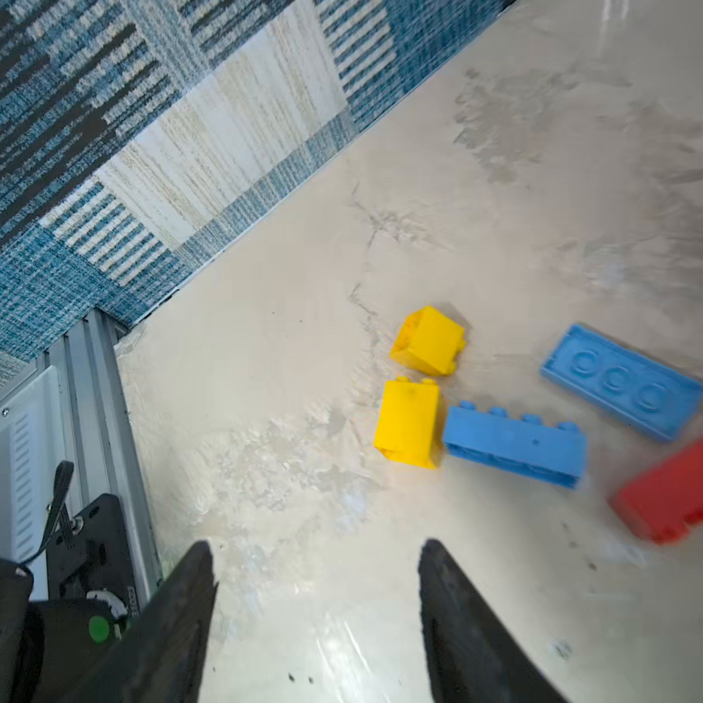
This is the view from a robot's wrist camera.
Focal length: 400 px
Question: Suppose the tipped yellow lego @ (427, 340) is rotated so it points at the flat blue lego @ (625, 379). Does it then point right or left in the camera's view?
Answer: Right

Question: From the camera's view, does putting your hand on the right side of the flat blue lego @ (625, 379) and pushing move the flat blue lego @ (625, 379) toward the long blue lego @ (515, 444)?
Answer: Yes

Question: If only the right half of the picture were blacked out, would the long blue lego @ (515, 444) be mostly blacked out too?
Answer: Yes

